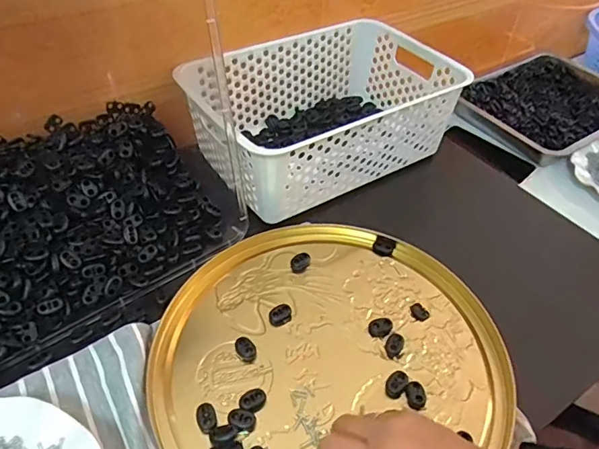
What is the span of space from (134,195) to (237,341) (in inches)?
7.46

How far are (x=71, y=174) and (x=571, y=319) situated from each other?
1.902 feet

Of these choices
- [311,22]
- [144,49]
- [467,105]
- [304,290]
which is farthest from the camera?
[467,105]

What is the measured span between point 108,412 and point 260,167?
0.828 feet

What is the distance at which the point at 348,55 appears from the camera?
71.3 cm

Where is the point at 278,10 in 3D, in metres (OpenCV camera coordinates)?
(-0.026, -0.266, 0.614)

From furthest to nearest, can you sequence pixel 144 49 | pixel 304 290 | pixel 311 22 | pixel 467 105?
1. pixel 467 105
2. pixel 311 22
3. pixel 144 49
4. pixel 304 290

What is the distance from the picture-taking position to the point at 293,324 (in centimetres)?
45.2

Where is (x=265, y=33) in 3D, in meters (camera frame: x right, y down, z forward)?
(-0.043, -0.240, 0.620)

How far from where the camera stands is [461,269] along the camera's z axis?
679mm

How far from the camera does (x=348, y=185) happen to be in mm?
578

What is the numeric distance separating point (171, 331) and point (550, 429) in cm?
106.1

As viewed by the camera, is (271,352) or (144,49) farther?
(144,49)

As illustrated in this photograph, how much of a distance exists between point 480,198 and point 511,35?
1.805 feet

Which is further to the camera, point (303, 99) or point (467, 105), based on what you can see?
point (467, 105)

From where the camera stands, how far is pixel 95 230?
46.9 centimetres

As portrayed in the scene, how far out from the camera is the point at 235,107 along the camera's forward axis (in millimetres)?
648

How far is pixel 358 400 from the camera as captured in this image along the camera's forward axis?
1.323ft

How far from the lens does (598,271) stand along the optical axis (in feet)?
1.851

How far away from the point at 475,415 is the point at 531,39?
90.1 centimetres

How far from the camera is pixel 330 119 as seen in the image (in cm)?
68.7

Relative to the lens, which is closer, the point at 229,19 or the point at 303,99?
the point at 229,19

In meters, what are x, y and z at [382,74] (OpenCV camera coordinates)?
(0.119, -0.214, 0.708)
